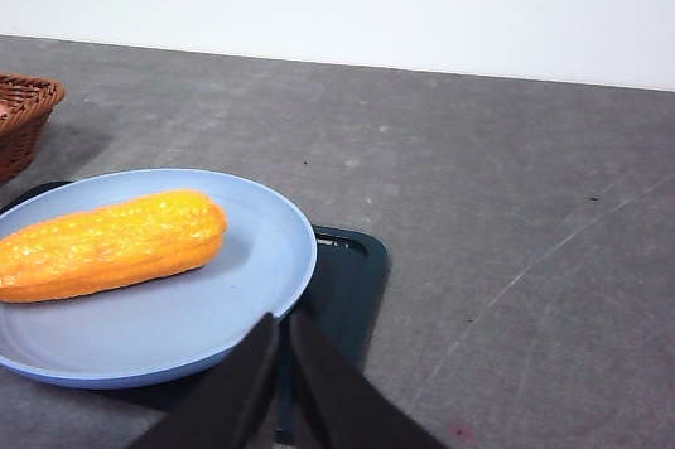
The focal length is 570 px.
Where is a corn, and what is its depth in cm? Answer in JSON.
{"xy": [99, 244], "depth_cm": 30.4}
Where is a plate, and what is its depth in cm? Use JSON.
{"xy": [258, 270], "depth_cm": 34.2}
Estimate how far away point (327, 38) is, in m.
0.69
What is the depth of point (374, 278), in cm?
33.9
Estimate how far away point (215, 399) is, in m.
0.08
